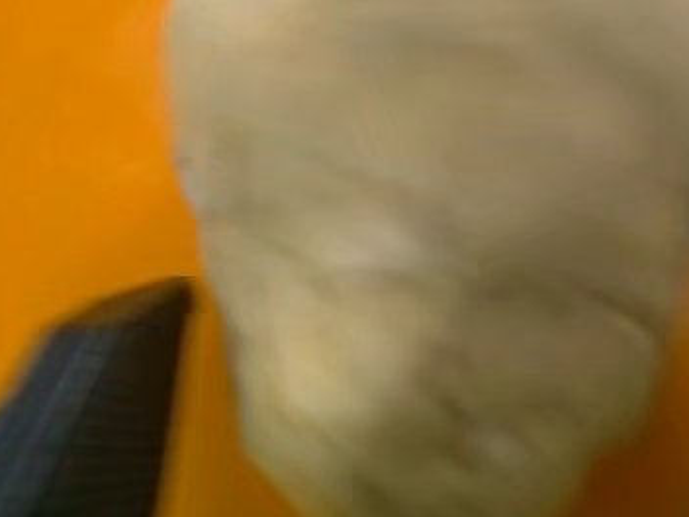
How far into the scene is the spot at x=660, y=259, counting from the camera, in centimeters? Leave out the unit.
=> 8.0
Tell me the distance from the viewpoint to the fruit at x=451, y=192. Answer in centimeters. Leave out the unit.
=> 7.2
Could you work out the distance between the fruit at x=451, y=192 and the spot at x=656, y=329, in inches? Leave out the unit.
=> 1.1
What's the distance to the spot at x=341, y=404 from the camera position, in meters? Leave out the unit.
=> 0.072
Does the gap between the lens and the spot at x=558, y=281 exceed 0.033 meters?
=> yes
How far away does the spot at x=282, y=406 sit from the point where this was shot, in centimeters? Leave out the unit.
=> 7.6
